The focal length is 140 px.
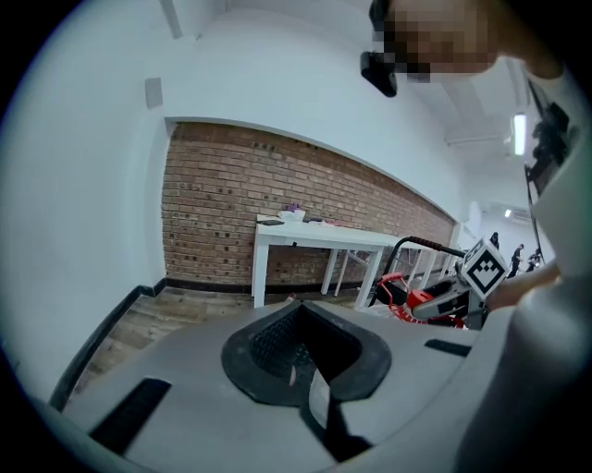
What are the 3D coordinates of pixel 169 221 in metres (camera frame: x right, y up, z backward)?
(-1.042, 0.112, -0.888)

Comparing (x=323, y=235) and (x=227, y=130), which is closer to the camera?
(x=323, y=235)

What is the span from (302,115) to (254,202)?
2.571 ft

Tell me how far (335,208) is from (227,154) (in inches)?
40.99

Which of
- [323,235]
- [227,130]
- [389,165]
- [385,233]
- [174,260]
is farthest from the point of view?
[385,233]

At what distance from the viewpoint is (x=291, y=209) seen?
1071 mm

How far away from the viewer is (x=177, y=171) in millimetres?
824

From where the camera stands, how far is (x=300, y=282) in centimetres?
137.1

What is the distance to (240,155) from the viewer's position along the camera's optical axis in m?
0.953

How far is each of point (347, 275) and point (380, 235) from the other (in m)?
0.592

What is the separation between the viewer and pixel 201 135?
0.815 meters

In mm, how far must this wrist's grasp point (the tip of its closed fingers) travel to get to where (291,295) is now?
1247

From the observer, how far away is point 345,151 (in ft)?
3.481

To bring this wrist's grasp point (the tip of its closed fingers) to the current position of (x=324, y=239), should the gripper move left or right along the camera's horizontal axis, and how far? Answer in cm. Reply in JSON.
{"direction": "right", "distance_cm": 11.1}

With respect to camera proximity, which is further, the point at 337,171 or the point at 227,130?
the point at 337,171

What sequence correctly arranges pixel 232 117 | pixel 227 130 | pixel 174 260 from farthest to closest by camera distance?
pixel 174 260 > pixel 227 130 > pixel 232 117

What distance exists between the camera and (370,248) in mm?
795

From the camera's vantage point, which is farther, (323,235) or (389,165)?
(389,165)

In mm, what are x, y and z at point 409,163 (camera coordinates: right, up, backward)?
(1328, 874, -1322)

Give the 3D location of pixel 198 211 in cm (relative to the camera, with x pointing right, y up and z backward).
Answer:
(-78.9, 18.9, -95.0)

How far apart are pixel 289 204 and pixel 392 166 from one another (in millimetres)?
1180

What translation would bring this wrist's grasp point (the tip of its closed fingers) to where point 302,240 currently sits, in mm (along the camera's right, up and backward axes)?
(5, 28, -535)

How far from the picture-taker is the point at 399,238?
52.40 inches

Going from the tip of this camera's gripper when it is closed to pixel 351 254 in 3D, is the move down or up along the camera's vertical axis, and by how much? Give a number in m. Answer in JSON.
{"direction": "down", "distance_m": 0.129}

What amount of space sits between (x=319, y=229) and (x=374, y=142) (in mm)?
1092

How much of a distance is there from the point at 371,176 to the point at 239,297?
5.861 ft

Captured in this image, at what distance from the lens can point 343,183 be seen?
49.94 inches
